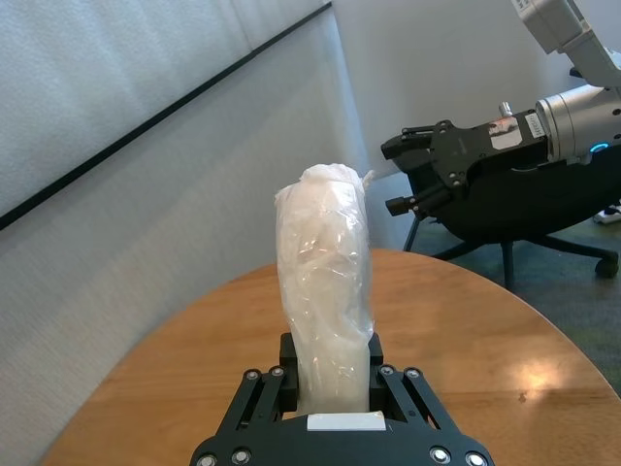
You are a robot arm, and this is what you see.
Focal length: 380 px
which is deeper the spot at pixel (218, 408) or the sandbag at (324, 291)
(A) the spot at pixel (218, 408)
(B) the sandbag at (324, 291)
A
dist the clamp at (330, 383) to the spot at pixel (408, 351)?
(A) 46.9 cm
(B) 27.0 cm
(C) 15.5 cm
B
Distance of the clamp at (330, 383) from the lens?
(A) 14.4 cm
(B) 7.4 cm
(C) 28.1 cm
A
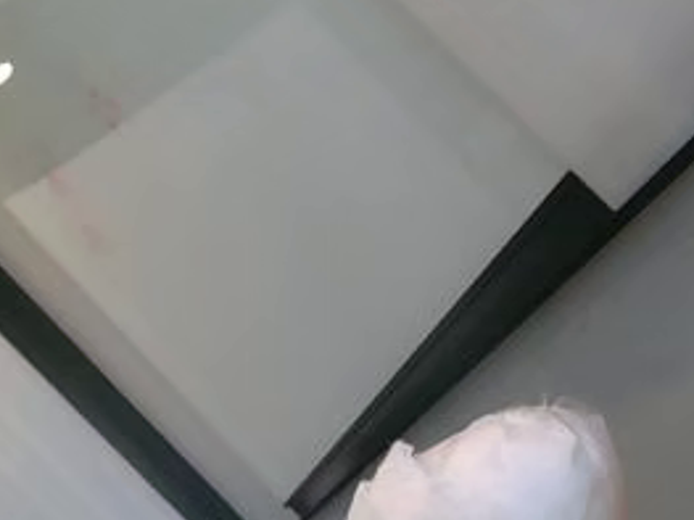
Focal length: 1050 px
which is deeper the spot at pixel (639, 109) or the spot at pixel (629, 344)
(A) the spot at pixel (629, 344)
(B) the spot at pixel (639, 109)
A
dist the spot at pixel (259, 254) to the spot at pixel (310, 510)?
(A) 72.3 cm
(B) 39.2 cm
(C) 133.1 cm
A
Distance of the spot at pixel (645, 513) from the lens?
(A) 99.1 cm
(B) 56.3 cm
A
